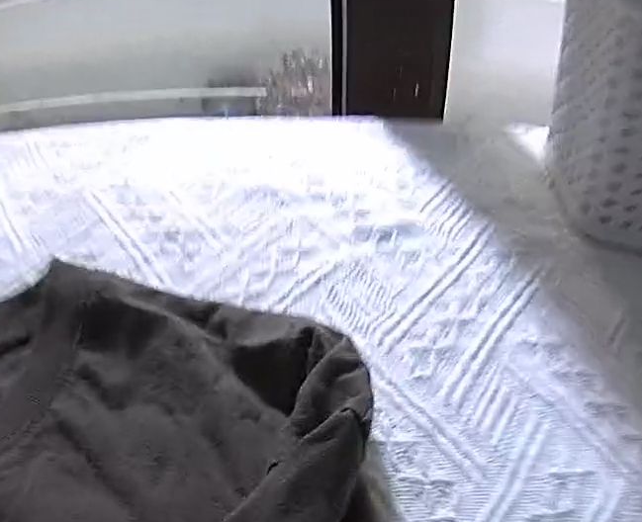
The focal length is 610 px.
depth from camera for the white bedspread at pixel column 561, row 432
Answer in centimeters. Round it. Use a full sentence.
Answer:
In this image, the depth of the white bedspread at pixel column 561, row 432 is roughly 19 cm.
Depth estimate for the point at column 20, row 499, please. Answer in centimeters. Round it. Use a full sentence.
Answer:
From the viewpoint of this photo, the point at column 20, row 499 is 16 cm away.
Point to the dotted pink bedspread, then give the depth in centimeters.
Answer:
I can't spot any dotted pink bedspread.
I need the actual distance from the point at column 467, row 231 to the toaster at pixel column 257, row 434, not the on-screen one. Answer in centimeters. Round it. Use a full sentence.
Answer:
I can't see the toaster here.
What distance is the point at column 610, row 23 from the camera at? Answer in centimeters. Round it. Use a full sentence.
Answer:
Seen from the camera, the point at column 610, row 23 lies at a depth of 22 cm.
